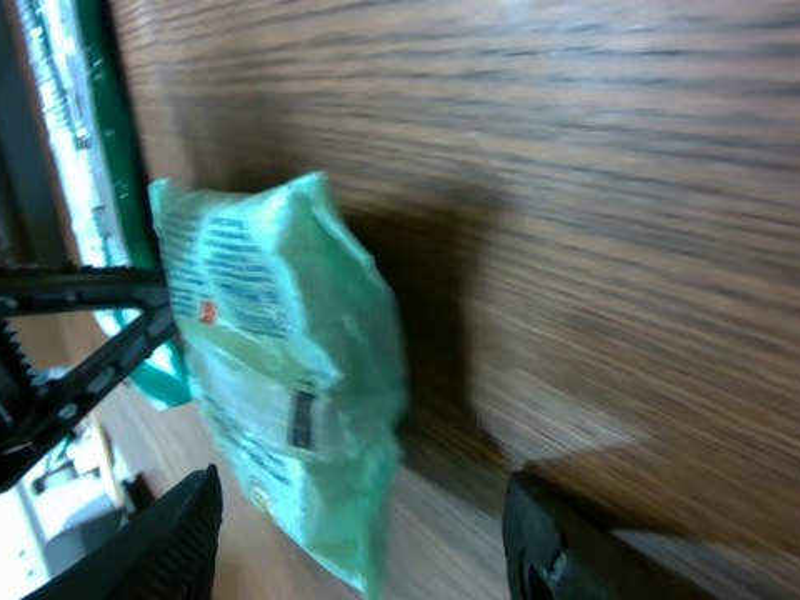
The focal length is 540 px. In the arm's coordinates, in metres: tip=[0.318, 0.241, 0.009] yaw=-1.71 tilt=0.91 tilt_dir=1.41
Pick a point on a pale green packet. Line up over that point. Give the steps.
Pale green packet: pixel (285, 309)
Spot straight below the gripper: (453, 446)
Error right in the picture ≈ -0.020 m
Error up in the picture ≈ 0.029 m
Picture right, in the arm's axes = (cos(yaw), sin(yaw)) = (cos(-1.71), sin(-1.71)) = (-0.139, -0.990)
Picture up, in the arm's axes = (-sin(yaw), cos(yaw)) = (0.990, -0.139)
Move = error right * picture right + error up * picture up = -0.020 * (-0.139, -0.990) + 0.029 * (0.990, -0.139) = (0.031, 0.016) m
Target = tip + move = (0.318, 0.241) + (0.031, 0.016) = (0.349, 0.257) m
Length of the move = sqrt(0.031^2 + 0.016^2) = 0.035 m
Already lined up (within 0.02 m)? 0.035 >= 0.02, so no
